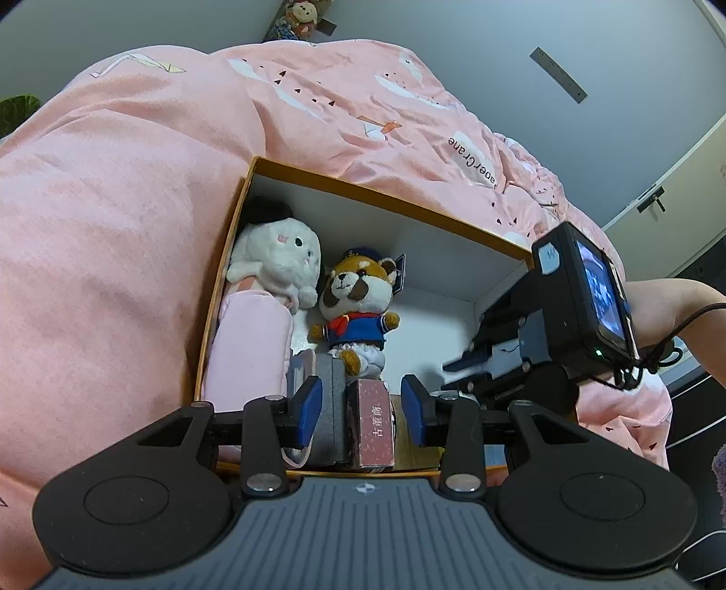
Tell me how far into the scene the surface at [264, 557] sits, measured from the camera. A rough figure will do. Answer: It's about 4 cm away.
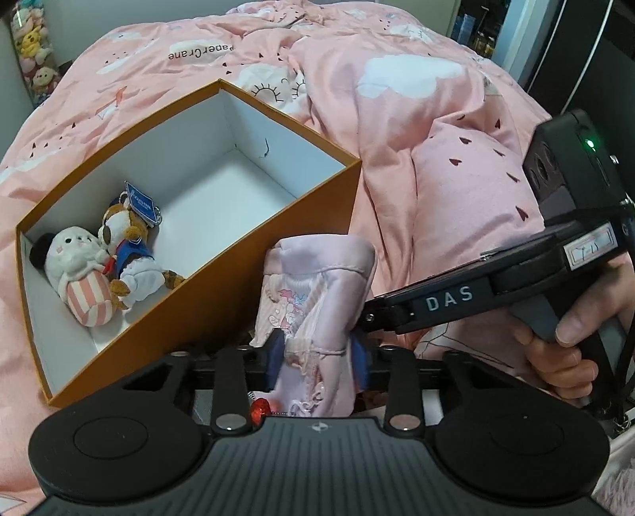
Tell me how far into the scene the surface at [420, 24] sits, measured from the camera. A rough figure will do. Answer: It's about 97 cm away.
